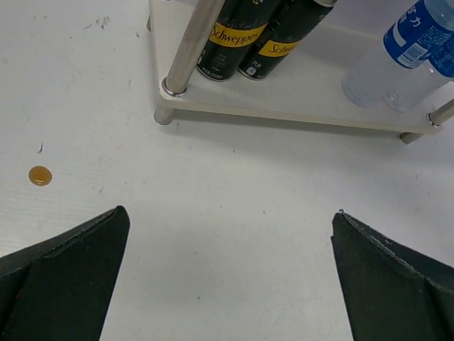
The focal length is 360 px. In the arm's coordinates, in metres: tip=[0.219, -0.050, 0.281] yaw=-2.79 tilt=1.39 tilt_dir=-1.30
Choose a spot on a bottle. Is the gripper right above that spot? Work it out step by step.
Bottle: pixel (431, 21)
Spot straight below the gripper: (127, 306)
Gap right in the picture ≈ 0.268 m
Gap up in the picture ≈ 0.314 m
Picture right, in the arm's axes = (cos(yaw), sin(yaw)) = (cos(-2.79), sin(-2.79)) = (-0.939, -0.344)
Picture up, in the arm's axes = (-sin(yaw), cos(yaw)) = (0.344, -0.939)
Move = gap right × picture right + gap up × picture up = 0.268 × (-0.939, -0.344) + 0.314 × (0.344, -0.939) = (-0.144, -0.387) m
Target = tip + move = (0.219, -0.050) + (-0.144, -0.387) = (0.075, -0.437) m
Length of the move = √((-0.144)² + (-0.387)²) = 0.413 m
Lined up (within 0.02 m)? 0.413 ≥ 0.02, so no
